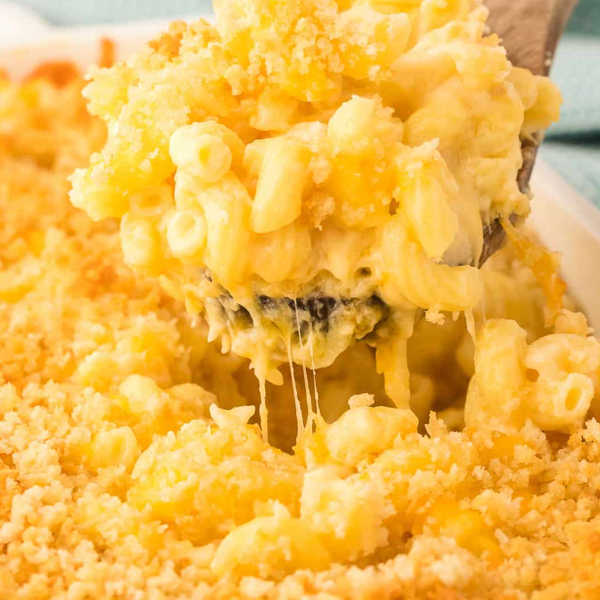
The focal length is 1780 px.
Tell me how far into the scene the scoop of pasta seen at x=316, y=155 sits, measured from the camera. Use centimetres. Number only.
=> 36.5
